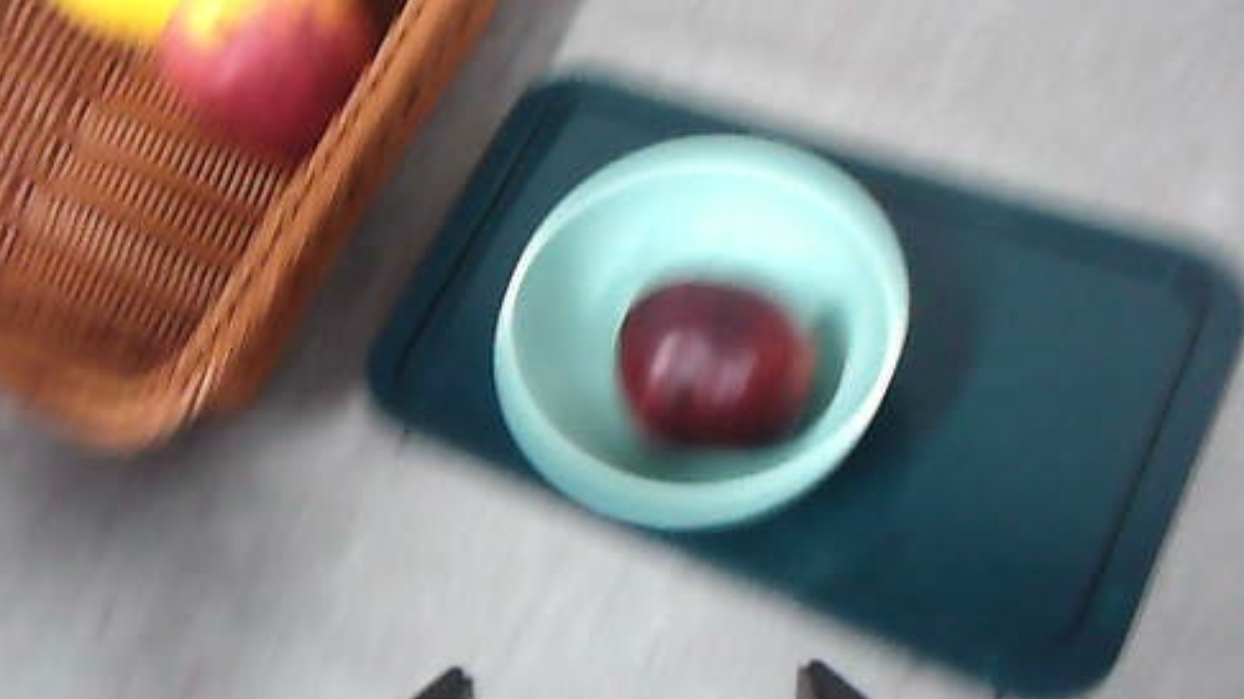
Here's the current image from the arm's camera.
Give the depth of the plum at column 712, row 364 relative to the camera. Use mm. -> 332mm.
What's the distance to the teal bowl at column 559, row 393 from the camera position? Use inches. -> Depth: 14.2in.
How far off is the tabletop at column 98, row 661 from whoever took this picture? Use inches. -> About 15.8in.
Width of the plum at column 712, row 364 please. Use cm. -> I'd put it at 5.9cm.
